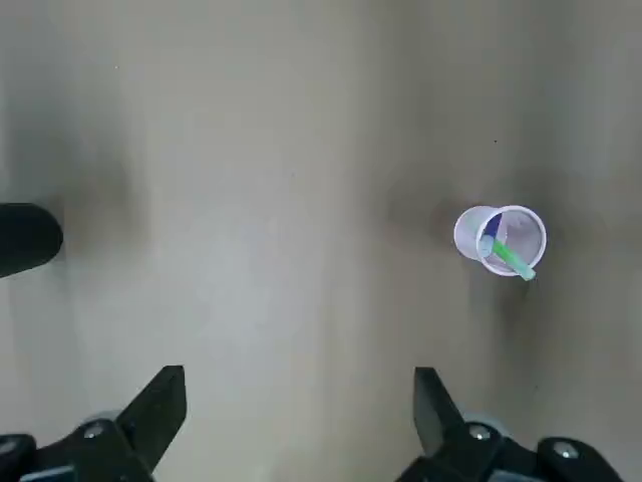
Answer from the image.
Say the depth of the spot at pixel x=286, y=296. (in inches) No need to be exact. 23
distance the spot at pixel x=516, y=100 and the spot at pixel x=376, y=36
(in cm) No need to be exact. 22
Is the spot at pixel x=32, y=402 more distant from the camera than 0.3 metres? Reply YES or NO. YES
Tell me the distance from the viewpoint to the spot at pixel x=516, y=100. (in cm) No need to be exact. 56
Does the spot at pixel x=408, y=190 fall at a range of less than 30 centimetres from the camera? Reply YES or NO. NO
